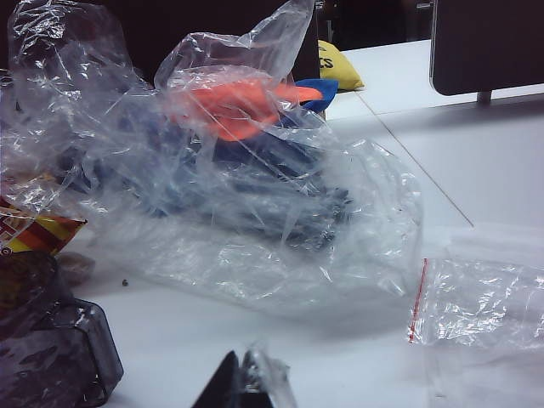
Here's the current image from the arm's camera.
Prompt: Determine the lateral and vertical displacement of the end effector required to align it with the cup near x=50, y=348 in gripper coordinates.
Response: Go 12.5 cm left and 11.0 cm down.

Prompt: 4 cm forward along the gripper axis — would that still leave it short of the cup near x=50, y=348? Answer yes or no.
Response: yes

